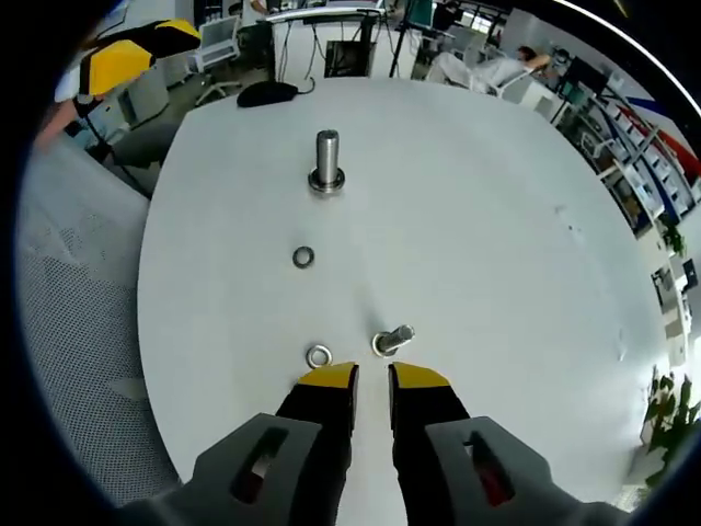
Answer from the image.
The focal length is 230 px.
Question: I'd like the distance from the camera to point (x=503, y=221). Reply in plain English.
Answer: The distance between the lens and point (x=503, y=221) is 0.249m.

Question: What's the distance from my viewpoint to point (x=206, y=112)? Reply in plain English.
Answer: The distance from the camera to point (x=206, y=112) is 0.296m.

Question: Which is farther from the spot the photo was taken from, point (x=379, y=214) or point (x=209, y=363)? Reply in plain English.
Answer: Comparing point (x=379, y=214) with point (x=209, y=363), the object at greater depth is point (x=379, y=214).

Question: what depth is point (x=202, y=229) at
Reply in plain English.
Answer: Judging by eye, point (x=202, y=229) is 0.190m from the camera.

Question: From this vantage point, how far off is point (x=443, y=340)? Reply in plain English.
Answer: Seen from the camera, point (x=443, y=340) lies at a depth of 0.176m.

Question: What's the distance between point (x=503, y=221) and point (x=379, y=214)? Reply in plain English.
Answer: Between point (x=503, y=221) and point (x=379, y=214), the distance is 0.158m.

Question: What's the range from the camera to point (x=492, y=259)? Reply in plain English.
Answer: Looking through the camera, point (x=492, y=259) is about 0.221m away.

Question: Point (x=202, y=229) from point (x=443, y=340), distance? Reply in plain English.
Answer: The segment joining point (x=202, y=229) and point (x=443, y=340) has a length of 0.249m.

